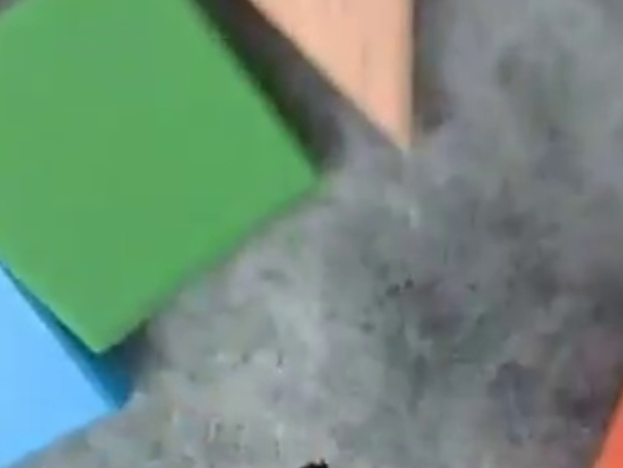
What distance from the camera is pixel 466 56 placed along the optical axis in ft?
0.391

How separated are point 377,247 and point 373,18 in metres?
0.030

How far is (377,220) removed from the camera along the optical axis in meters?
0.125

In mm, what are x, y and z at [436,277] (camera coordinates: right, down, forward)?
(17, 6, 127)

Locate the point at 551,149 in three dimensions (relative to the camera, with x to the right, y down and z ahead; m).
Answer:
(0.030, -0.011, 0.121)

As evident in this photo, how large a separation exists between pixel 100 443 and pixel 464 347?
5.3cm

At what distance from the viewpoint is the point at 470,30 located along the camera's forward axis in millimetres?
118

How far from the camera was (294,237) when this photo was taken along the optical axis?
127 mm

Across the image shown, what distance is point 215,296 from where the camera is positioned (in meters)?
0.130

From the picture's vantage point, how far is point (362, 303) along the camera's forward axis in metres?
0.129

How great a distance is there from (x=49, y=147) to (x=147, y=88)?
1.4cm

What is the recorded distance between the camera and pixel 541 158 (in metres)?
0.121

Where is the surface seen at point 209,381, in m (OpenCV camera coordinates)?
(-0.014, 0.020, 0.133)

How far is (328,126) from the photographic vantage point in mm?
123

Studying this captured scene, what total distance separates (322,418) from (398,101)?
4.6 cm

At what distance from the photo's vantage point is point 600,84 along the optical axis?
11.9cm

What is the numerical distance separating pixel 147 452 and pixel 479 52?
71 mm

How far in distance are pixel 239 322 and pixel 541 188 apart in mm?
44
